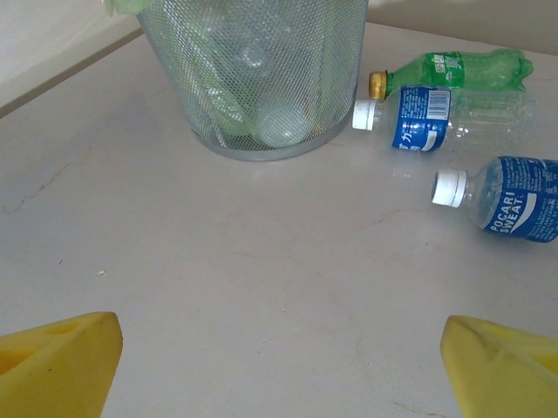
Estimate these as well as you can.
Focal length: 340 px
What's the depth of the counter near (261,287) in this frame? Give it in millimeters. 288
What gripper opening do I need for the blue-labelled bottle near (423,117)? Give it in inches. 2.1
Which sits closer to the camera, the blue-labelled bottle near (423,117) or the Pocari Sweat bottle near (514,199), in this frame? Pocari Sweat bottle
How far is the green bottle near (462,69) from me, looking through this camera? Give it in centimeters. 34.9
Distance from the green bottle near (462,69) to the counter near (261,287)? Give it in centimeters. 29.9
